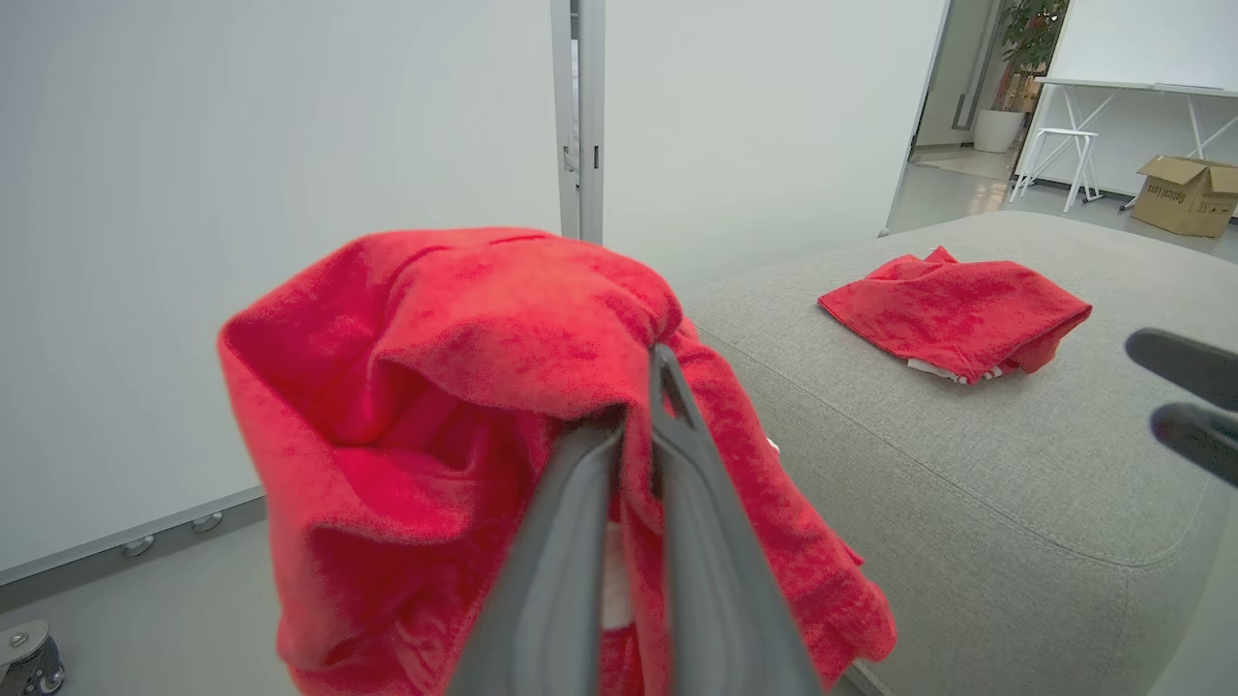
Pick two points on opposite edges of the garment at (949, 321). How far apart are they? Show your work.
True size: about 10.6 cm
Opposite edges: (934, 372), (967, 263)
Apparent size = sqrt((967 - 934)^2 + (372 - 263)^2) = 114 px
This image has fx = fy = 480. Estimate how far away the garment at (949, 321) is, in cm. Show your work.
Depth = focal length * true size / apparent size = 480 * 10.6 / 114 = 44.6 cm
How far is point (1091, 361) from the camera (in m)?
0.459
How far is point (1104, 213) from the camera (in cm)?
243.2
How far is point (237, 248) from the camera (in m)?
0.538
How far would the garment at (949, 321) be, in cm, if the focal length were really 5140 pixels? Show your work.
Depth = focal length * true size / apparent size = 5140 * 10.6 / 114 = 477.9 cm
